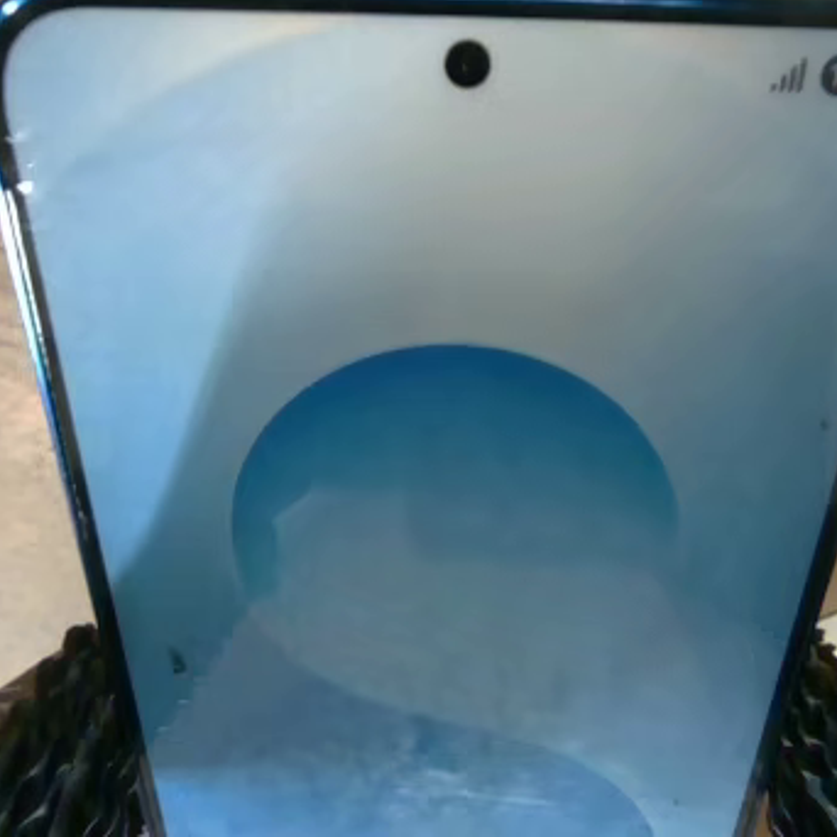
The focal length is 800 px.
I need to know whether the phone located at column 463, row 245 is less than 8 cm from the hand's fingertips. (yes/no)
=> Yes
